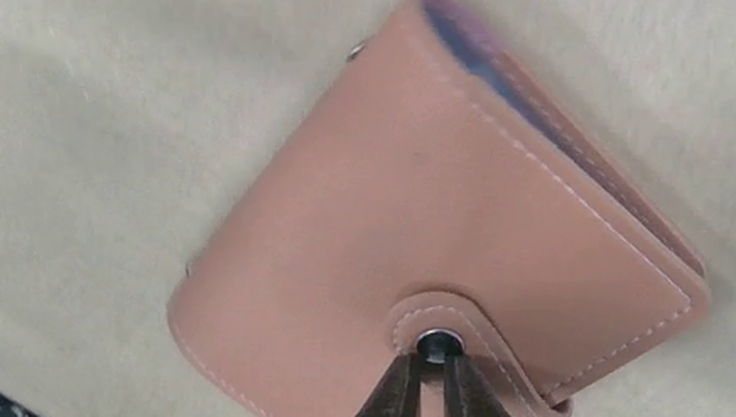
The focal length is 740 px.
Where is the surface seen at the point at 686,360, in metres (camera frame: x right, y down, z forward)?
(0.066, 0.031, 0.145)

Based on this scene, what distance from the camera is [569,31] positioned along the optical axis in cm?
12.6

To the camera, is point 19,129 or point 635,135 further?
point 19,129

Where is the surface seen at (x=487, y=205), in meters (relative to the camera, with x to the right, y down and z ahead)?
(0.022, 0.000, 0.133)

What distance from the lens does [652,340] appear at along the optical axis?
0.13 m

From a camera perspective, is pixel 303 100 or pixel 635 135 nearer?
pixel 635 135

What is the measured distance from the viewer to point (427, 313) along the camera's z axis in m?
0.14

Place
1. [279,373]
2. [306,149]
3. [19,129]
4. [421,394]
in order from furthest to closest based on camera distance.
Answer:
1. [19,129]
2. [279,373]
3. [306,149]
4. [421,394]

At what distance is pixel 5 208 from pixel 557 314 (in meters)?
0.16

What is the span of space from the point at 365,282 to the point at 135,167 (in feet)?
0.23

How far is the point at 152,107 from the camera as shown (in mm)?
173

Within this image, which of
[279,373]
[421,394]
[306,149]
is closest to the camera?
[421,394]

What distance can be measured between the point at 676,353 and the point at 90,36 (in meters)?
0.14

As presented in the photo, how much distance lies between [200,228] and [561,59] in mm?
99

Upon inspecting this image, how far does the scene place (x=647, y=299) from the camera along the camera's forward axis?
0.13m

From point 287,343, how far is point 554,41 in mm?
86

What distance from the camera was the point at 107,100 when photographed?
0.584ft

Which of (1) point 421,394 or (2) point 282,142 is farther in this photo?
(2) point 282,142

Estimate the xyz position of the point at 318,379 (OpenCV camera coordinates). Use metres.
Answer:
(-0.011, 0.039, 0.165)

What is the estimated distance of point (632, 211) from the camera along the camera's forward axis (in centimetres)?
12.7

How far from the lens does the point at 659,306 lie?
0.421 feet

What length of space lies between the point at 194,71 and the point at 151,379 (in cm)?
10.6

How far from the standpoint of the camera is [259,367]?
0.564ft
